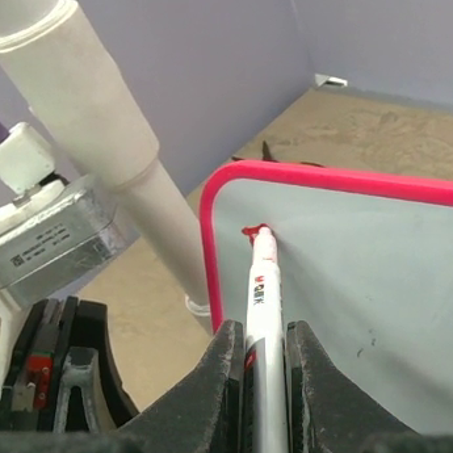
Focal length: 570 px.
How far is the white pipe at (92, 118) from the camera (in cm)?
20.3
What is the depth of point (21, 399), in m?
0.188
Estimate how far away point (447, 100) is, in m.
0.661
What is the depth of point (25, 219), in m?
0.176
